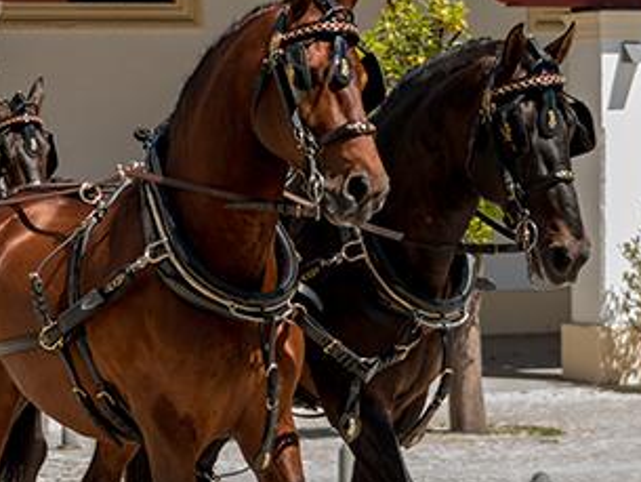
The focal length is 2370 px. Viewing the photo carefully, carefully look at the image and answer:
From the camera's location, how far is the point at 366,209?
663 cm

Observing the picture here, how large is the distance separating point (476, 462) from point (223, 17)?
6.80m

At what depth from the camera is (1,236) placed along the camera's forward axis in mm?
8569

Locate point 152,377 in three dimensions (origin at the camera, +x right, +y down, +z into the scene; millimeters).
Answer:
(-517, 420, 7288)

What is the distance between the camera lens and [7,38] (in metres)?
19.0

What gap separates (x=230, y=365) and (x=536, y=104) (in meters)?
1.32

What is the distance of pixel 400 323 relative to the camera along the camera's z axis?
8.03 metres

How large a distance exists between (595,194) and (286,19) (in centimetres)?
1134

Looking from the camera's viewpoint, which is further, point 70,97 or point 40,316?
point 70,97

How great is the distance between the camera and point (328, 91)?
6.78 metres

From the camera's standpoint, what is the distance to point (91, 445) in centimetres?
1504

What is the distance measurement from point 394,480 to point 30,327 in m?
1.34

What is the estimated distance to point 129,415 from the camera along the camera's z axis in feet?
24.9

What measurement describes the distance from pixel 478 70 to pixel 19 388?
1972 mm

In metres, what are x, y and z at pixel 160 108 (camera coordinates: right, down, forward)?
(-1.33, -1.10, 19.68)

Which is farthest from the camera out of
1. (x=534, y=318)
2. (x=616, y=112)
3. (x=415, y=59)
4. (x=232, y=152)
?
(x=534, y=318)

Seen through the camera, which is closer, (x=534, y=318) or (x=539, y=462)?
(x=539, y=462)

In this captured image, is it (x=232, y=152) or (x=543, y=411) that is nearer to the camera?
(x=232, y=152)

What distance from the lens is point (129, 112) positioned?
19.5 metres

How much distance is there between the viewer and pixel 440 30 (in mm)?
14343

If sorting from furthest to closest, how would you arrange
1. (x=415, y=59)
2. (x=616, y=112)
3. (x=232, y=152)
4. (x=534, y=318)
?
(x=534, y=318) > (x=616, y=112) > (x=415, y=59) > (x=232, y=152)

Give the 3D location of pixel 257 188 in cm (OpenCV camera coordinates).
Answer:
(-19, -16, 713)

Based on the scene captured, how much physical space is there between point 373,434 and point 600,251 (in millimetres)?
10209
